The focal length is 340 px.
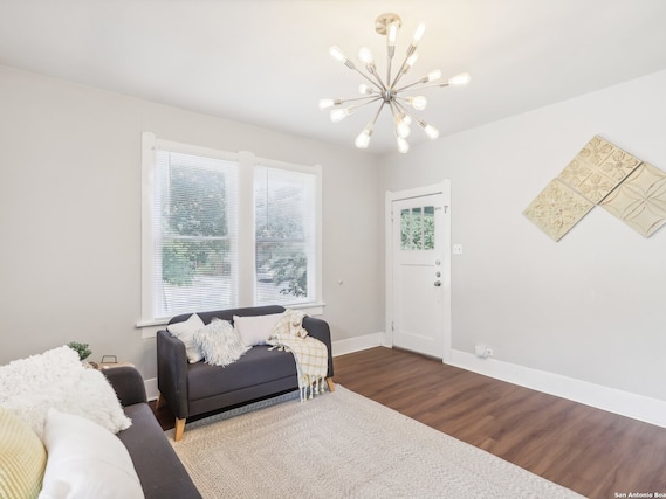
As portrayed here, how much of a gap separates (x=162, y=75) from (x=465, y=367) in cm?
405

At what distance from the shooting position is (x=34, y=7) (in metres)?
1.97

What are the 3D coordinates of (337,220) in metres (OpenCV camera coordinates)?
(0.06, -0.38, 4.45)

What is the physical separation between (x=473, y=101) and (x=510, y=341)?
2.39 m

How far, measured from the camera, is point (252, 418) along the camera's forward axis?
273cm

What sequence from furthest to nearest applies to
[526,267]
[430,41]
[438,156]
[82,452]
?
[438,156], [526,267], [430,41], [82,452]

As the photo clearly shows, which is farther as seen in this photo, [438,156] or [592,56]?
[438,156]

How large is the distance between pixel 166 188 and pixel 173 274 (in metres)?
0.80

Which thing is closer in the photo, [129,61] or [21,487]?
[21,487]

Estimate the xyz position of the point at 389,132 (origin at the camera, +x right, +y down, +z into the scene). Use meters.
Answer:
(0.65, -1.35, 3.96)

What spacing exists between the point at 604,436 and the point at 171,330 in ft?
11.0

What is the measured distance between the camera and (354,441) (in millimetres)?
2386

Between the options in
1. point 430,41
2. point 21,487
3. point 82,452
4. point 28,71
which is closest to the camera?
point 21,487

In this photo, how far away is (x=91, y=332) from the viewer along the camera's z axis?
9.52 feet

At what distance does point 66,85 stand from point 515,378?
479 cm

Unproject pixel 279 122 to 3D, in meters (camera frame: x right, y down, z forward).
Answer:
(-0.56, -1.34, 3.63)

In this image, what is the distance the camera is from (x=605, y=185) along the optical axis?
2.87 meters

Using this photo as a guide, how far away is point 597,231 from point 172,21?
11.7 feet

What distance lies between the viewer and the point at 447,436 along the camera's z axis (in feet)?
7.93

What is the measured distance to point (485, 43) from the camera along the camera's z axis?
2243 millimetres

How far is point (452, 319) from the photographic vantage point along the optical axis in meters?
4.00

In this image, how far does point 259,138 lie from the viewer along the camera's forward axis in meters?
3.81

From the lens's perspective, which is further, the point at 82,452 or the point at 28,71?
the point at 28,71
